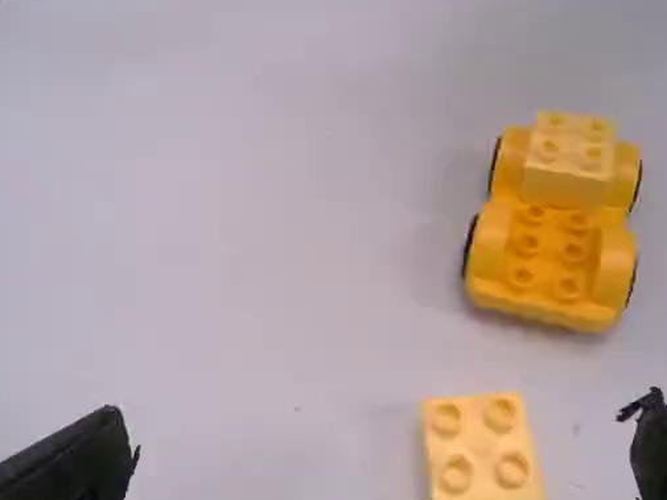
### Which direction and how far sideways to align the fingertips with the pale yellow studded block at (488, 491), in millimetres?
My estimate is 29 millimetres right.

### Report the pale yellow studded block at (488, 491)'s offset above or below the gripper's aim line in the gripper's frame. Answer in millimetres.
The gripper should go 48 millimetres down.

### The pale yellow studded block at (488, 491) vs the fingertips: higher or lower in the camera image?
In the camera image, the pale yellow studded block at (488, 491) appears lower than the fingertips.

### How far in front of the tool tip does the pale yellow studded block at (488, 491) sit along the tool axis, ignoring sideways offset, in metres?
Estimated 0.026 metres.

